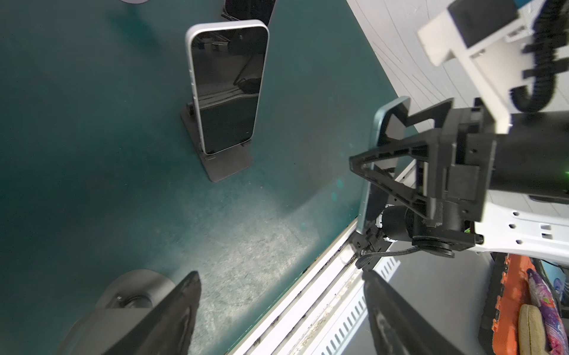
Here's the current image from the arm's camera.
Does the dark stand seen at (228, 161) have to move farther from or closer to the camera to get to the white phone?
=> closer
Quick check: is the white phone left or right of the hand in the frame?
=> left
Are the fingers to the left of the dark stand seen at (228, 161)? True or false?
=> false
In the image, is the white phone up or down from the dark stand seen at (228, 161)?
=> up
